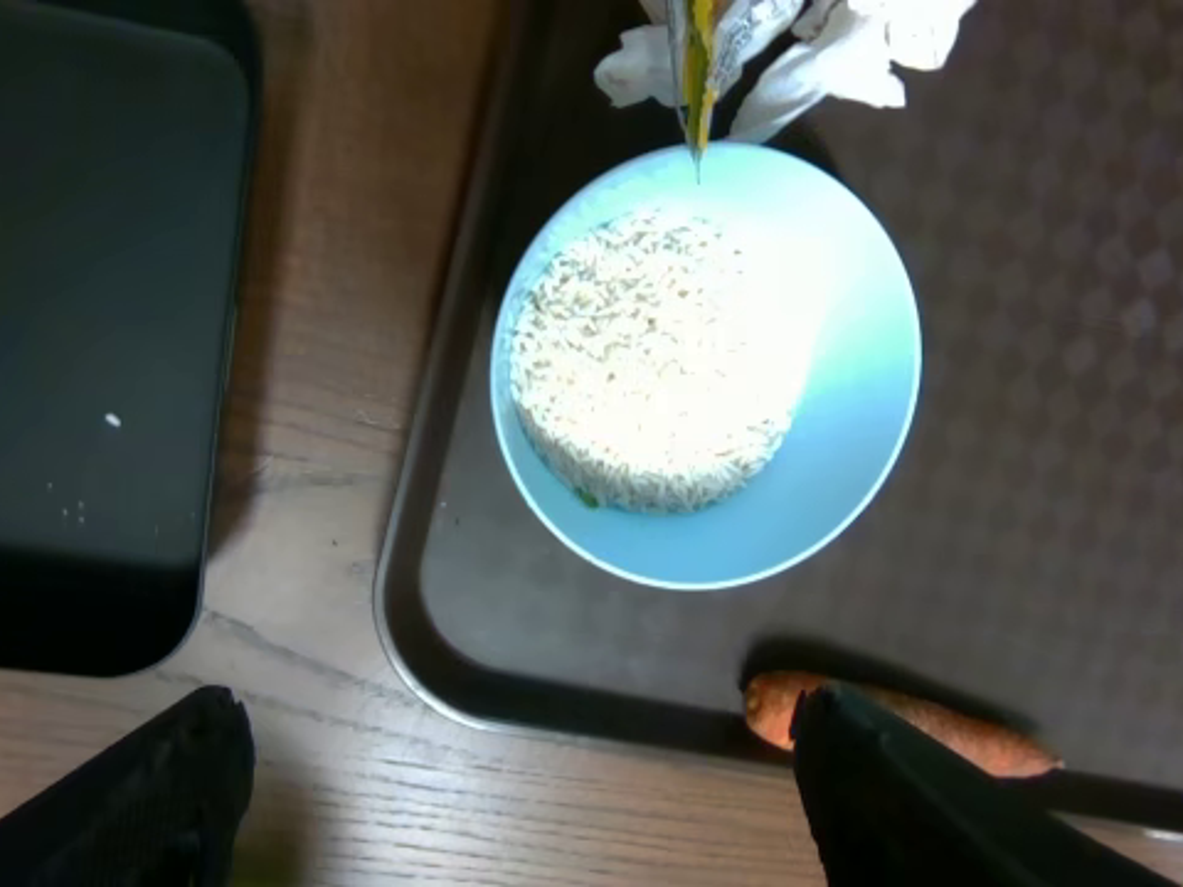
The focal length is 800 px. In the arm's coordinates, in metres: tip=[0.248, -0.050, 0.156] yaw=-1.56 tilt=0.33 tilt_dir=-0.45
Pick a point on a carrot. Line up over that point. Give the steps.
Carrot: pixel (989, 742)
Where the gripper would land: (435, 467)
Error right in the picture ~ 0.198 m
Error up in the picture ~ -0.102 m
Picture right, in the arm's axes = (cos(yaw), sin(yaw)) = (cos(-1.56), sin(-1.56)) = (0.011, -1.000)
Picture up, in the arm's axes = (-sin(yaw), cos(yaw)) = (1.000, 0.011)
Move = error right * picture right + error up * picture up = 0.198 * (0.011, -1.000) + (-0.102) * (1.000, 0.011) = (-0.100, -0.199) m
New position = tip + move = (0.248, -0.050) + (-0.100, -0.199) = (0.148, -0.249) m
Length of the move = sqrt((-0.100)**2 + (-0.199)**2) = 0.223 m
Already lined up (within 0.02 m)? 0.223 >= 0.02, so no
